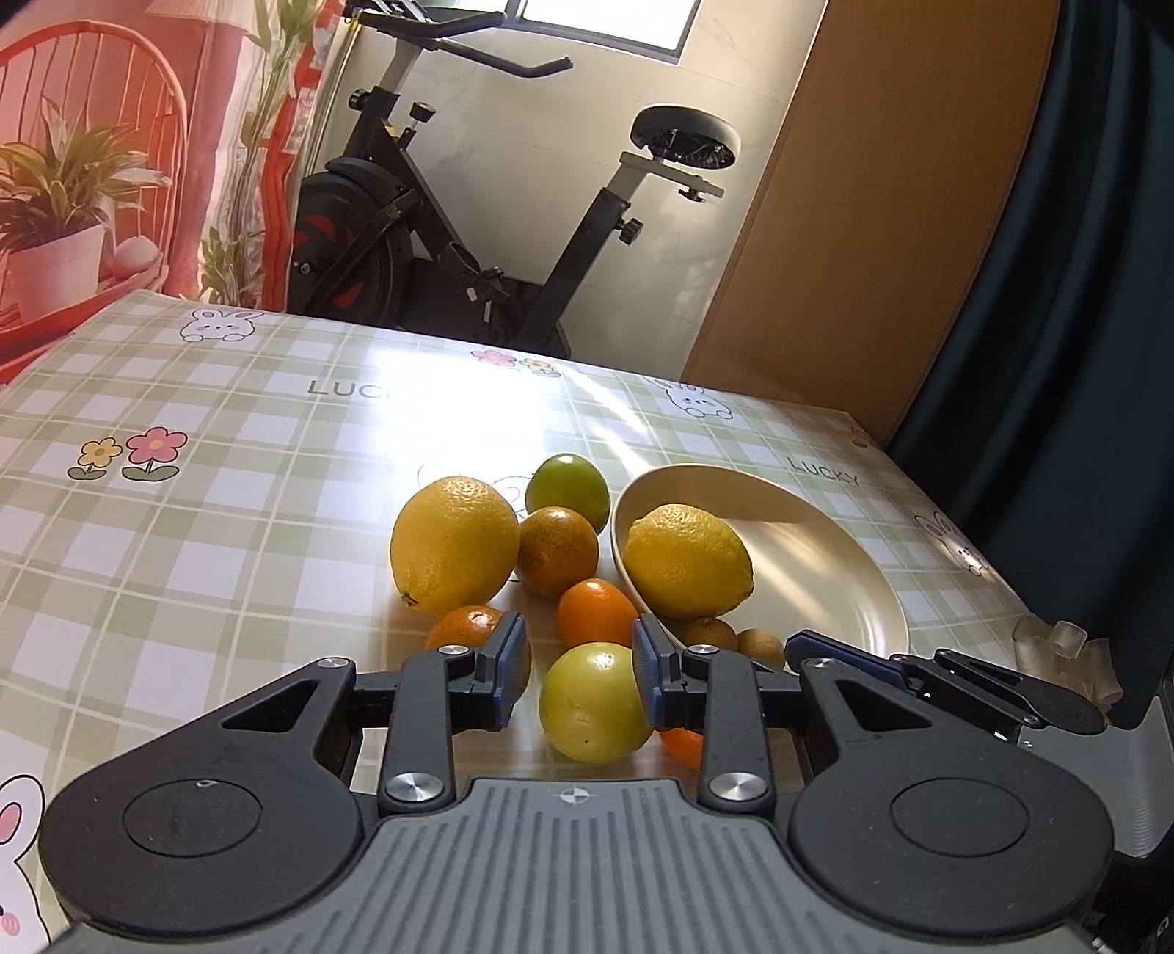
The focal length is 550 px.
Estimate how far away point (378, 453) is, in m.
0.313
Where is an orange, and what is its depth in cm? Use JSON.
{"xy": [596, 610], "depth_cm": 22.5}
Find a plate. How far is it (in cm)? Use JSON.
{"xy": [817, 581], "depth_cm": 32.8}
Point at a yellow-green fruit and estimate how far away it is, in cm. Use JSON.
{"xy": [454, 538], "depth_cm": 20.9}
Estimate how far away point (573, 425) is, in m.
0.408
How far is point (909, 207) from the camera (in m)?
0.517
